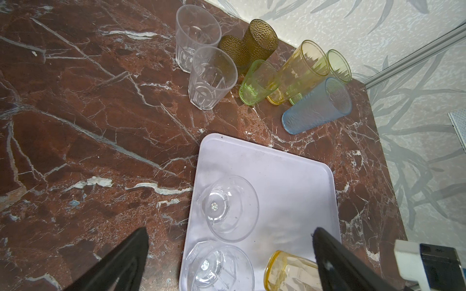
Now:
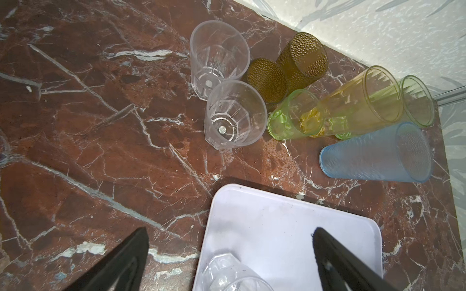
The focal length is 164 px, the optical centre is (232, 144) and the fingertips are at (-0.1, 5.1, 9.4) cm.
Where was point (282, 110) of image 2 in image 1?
[249, 79]
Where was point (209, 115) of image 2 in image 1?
[192, 79]
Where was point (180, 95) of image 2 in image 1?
[166, 67]
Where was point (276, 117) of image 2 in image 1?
[245, 87]
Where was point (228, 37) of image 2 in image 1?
[203, 19]
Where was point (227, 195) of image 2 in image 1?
[212, 143]
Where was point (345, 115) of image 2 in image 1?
[294, 81]
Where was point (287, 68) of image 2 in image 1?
[249, 43]
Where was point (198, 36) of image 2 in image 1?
[181, 15]
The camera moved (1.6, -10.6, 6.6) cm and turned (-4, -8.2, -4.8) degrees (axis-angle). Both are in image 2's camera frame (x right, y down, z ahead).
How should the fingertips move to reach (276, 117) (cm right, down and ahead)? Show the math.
Match in image 1: (245, 87)
Lens distortion: small, but non-square pixels can throw off triangulation
Estimated depth ≈ 28.7 cm
Right of the camera ≈ 7.7 cm
Down from the camera ≈ -4.5 cm
Offset = (right, down, depth) - fingertips = (7.7, -4.5, 28.7) - (-0.1, 5.1, 9.4) = (7.8, -9.6, 19.3) cm
Would closing now pinch that exact spot? no
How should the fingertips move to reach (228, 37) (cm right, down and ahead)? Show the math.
Match in image 1: (203, 19)
Lens distortion: small, but non-square pixels can throw off triangulation
Estimated depth ≈ 24.3 cm
Right of the camera ≈ -0.6 cm
Down from the camera ≈ -14.9 cm
Offset = (right, down, depth) - fingertips = (-0.6, -14.9, 24.3) - (-0.1, 5.1, 9.4) = (-0.5, -20.0, 14.9) cm
Would closing now pinch that exact spot? no
